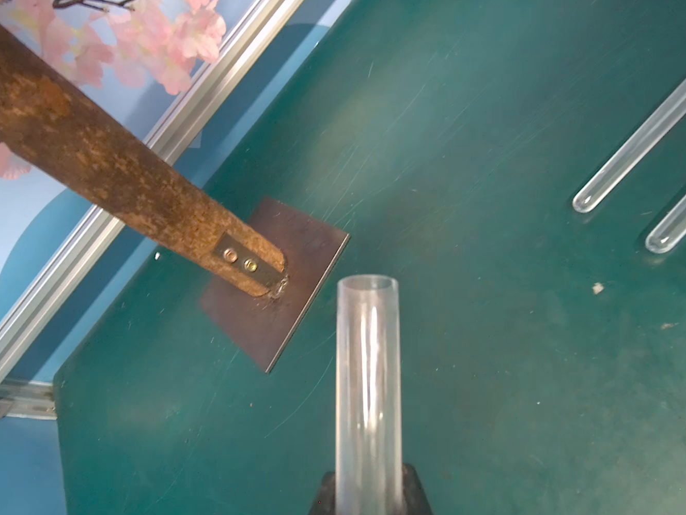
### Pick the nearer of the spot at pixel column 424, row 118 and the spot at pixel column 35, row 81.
The spot at pixel column 35, row 81.

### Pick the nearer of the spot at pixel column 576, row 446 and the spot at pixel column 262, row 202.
The spot at pixel column 576, row 446.

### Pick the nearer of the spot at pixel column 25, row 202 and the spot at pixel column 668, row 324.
The spot at pixel column 668, row 324.

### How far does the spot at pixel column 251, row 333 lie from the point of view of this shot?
0.331 m.

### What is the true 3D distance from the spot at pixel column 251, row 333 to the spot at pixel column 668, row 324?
0.308 m.

